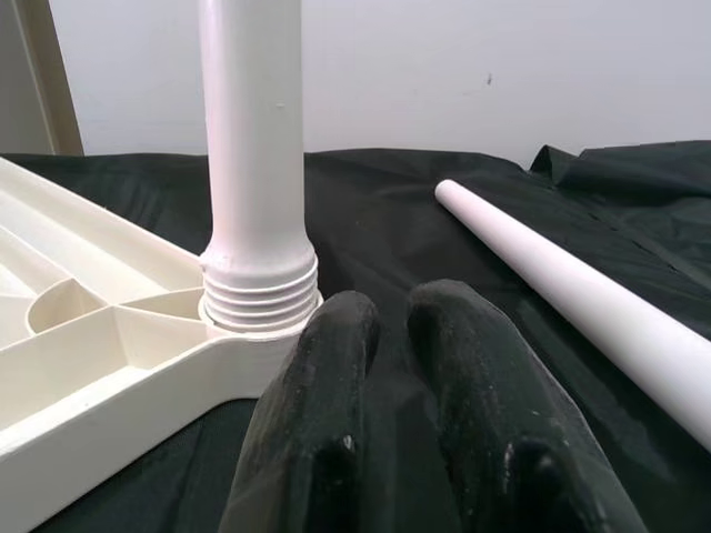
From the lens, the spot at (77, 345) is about 6.9in away.
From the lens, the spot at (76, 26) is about 18.8in away.
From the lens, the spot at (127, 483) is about 6.0in away.
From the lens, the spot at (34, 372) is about 6.5in away.
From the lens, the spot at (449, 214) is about 16.2in away.
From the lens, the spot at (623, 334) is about 7.7in away.
